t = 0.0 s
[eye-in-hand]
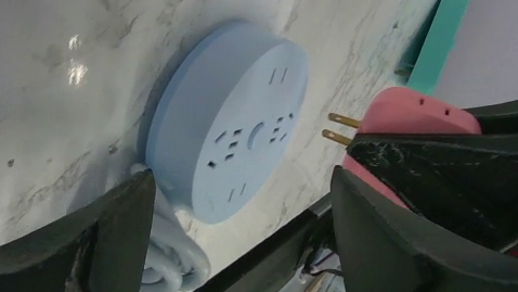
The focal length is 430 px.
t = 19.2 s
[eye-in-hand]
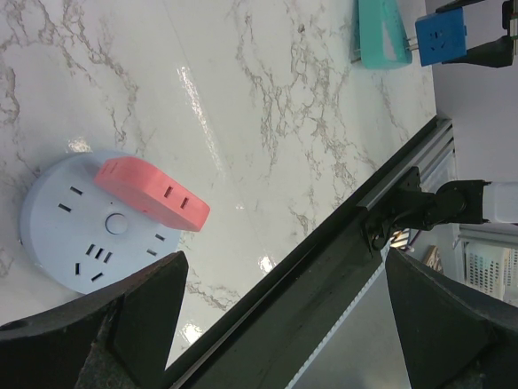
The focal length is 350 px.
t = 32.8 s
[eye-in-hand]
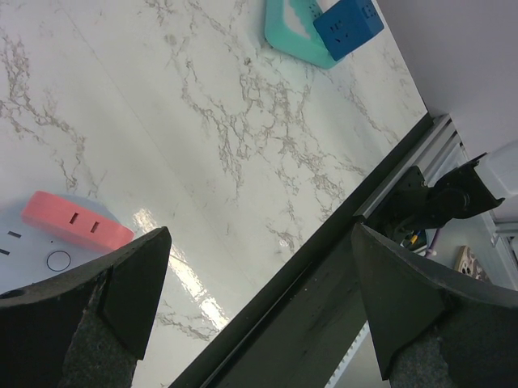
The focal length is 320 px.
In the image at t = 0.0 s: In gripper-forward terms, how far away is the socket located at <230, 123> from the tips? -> Roughly 3.7 centimeters
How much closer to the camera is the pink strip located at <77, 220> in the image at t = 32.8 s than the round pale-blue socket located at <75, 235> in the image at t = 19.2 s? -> 3.1 centimeters
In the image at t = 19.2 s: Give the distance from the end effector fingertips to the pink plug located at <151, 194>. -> Roughly 9.6 centimeters
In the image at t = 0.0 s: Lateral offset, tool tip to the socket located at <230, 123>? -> Left by 0.5 centimeters
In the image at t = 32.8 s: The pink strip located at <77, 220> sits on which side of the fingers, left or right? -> Left
